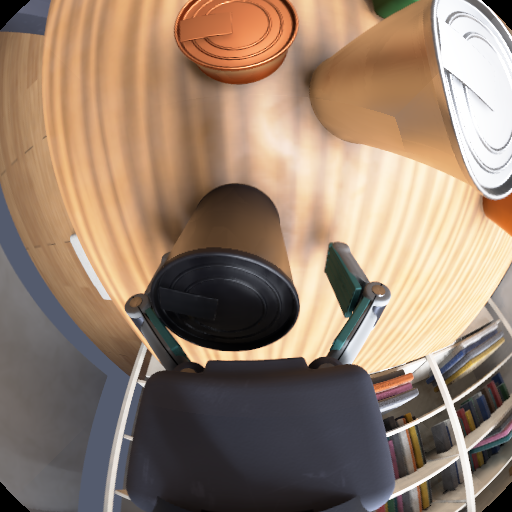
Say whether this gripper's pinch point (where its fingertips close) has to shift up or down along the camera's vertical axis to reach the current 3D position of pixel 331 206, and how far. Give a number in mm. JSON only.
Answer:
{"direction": "up", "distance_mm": 38}

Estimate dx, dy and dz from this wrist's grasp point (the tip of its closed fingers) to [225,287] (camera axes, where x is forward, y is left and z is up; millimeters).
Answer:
(-61, 11, -9)

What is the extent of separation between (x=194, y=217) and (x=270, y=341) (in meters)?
0.071

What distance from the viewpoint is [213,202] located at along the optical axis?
103 mm

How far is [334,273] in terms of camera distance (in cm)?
12.1

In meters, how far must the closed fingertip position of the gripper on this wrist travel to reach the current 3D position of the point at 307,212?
0.050

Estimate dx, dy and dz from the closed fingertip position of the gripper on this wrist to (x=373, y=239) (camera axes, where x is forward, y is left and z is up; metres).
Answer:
(0.015, -0.098, 0.017)

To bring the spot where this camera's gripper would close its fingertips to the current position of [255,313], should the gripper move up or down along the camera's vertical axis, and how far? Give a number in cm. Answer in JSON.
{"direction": "down", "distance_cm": 2.1}

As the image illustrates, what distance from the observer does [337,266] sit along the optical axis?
114 millimetres

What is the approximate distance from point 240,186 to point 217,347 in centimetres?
9.4

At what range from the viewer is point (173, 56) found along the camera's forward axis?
0.075 metres

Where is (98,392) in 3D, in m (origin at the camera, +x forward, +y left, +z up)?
(2.146, 2.600, -2.254)

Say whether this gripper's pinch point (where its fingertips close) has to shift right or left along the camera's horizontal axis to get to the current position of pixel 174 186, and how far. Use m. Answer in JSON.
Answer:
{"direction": "left", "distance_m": 0.055}

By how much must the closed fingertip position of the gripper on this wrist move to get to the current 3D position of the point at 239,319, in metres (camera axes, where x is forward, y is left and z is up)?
(-0.050, 0.007, -0.025)

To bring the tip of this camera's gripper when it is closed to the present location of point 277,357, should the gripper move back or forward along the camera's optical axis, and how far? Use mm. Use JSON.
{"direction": "forward", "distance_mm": 124}

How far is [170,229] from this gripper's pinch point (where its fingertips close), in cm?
6.9

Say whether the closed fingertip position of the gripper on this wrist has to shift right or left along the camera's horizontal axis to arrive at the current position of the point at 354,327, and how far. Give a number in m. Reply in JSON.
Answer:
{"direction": "right", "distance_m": 0.041}

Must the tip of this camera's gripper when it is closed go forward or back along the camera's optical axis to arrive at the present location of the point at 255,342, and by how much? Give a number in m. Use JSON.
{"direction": "back", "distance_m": 0.040}

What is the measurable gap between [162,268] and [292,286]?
4.5cm

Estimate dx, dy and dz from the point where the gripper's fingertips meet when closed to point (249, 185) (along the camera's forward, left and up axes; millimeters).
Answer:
(-10, 4, 48)
